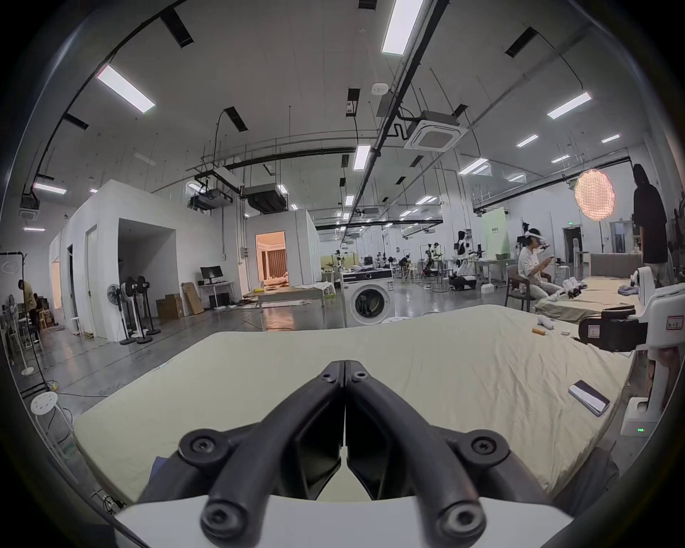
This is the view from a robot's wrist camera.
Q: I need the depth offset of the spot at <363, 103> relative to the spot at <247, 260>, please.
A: -8.4 ft
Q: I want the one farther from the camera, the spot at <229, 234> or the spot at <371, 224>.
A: the spot at <371, 224>
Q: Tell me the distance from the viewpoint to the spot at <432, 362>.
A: 2.1 ft
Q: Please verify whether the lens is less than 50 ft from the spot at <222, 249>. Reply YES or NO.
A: YES
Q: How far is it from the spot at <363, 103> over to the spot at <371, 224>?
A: 16.1 ft
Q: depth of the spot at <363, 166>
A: 15.7 ft
